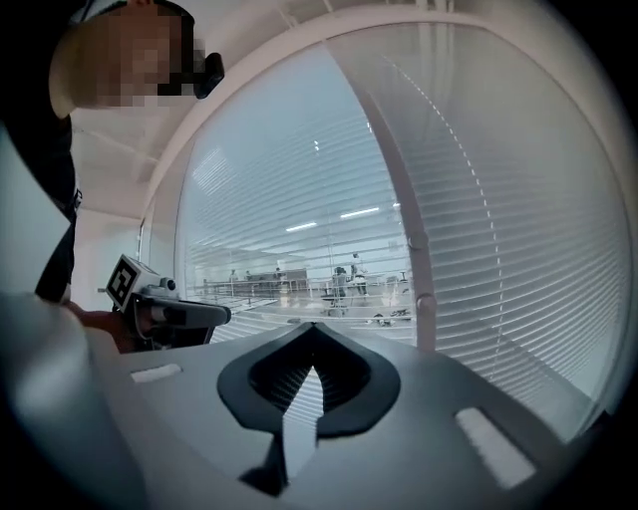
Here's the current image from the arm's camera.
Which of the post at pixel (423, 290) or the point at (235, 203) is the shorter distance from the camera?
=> the post at pixel (423, 290)
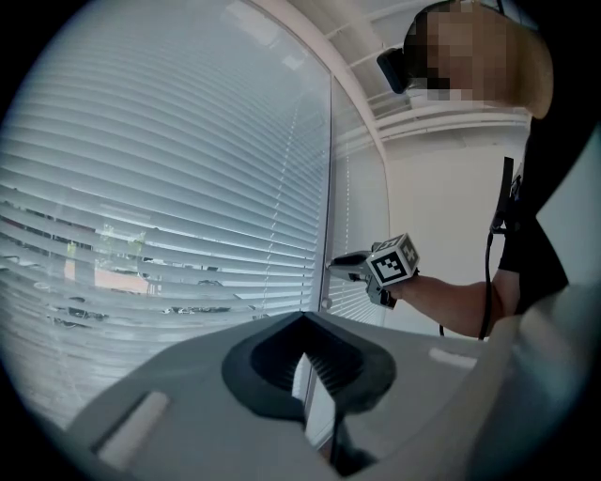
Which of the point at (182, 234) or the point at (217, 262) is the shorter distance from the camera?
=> the point at (182, 234)
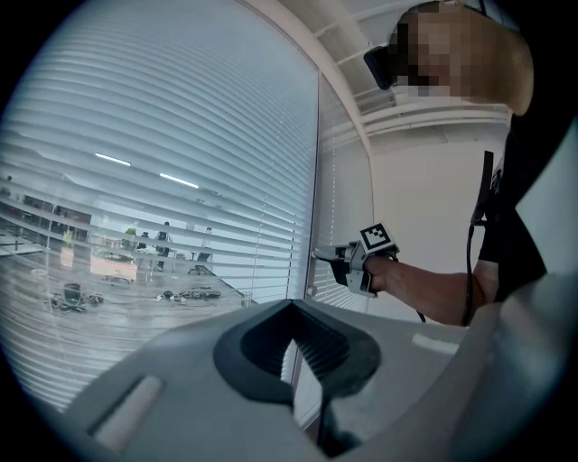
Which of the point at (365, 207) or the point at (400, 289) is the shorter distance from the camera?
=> the point at (400, 289)
